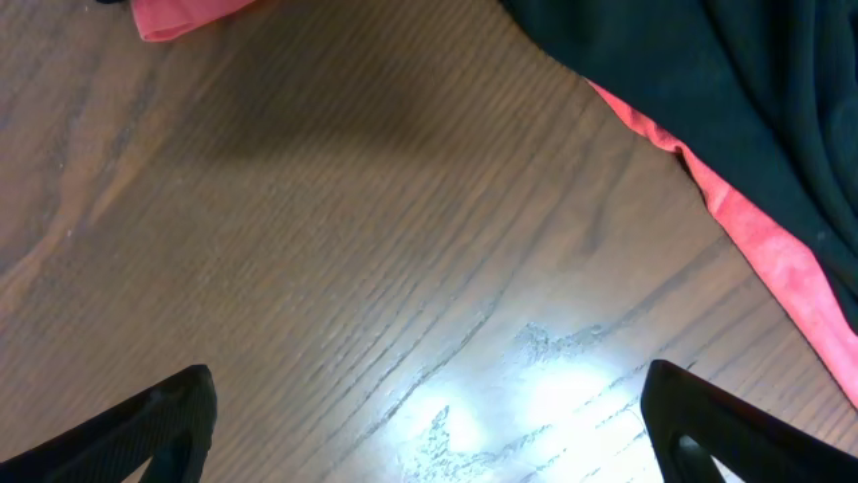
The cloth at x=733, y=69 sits 188 millimetres from the gripper's fingertips.
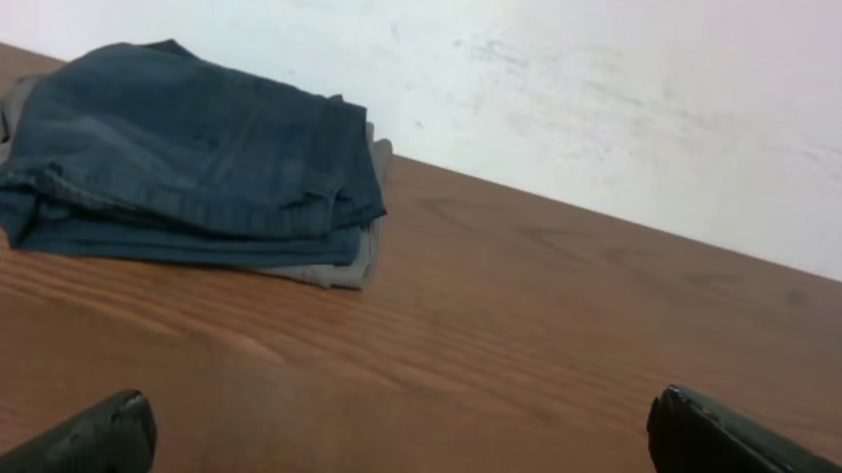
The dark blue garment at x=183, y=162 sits 337 millimetres from the gripper's fingertips.
